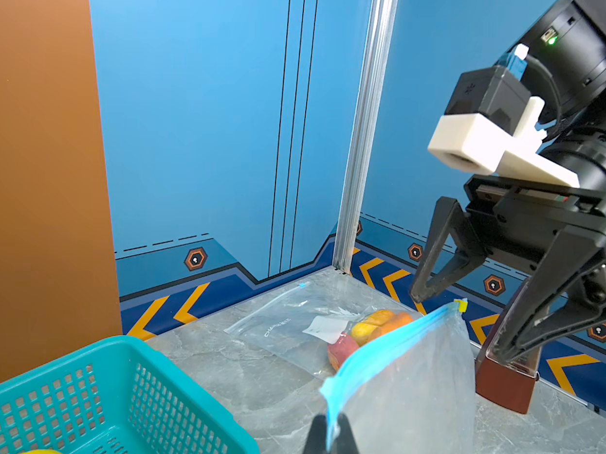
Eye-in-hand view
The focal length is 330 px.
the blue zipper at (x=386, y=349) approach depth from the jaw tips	3.3 centimetres
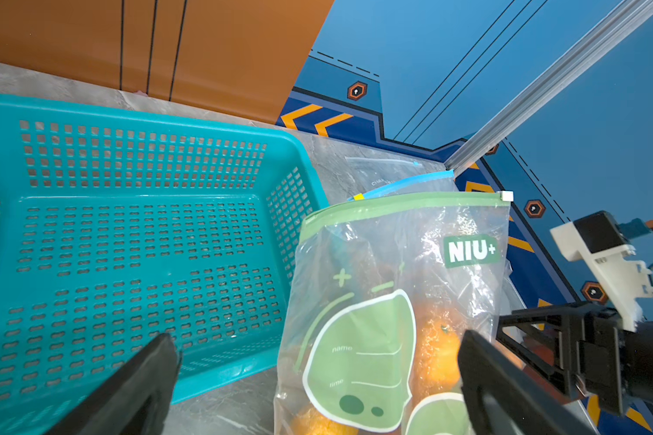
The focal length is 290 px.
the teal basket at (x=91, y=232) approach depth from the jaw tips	20.2 centimetres
